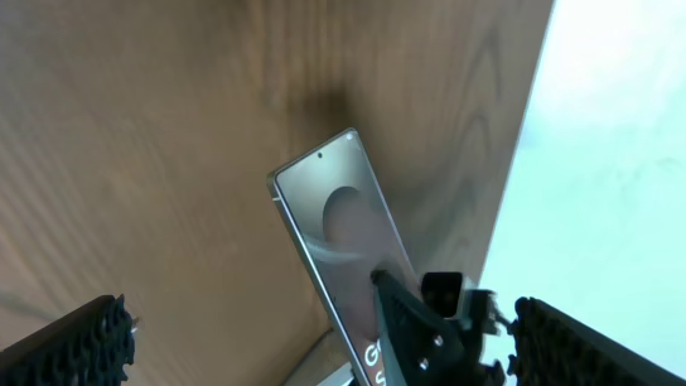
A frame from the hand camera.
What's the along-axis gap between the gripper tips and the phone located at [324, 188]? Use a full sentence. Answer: In the gripper's forward direction, the gap from the tips to the phone located at [324, 188] measures 0.141 m.
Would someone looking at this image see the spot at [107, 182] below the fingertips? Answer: No.
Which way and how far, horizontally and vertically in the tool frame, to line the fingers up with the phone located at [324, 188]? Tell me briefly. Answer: Shift 0.003 m to the left and 0.039 m down.
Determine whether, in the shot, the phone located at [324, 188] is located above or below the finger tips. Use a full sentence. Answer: The phone located at [324, 188] appears above the finger tips in the shot.
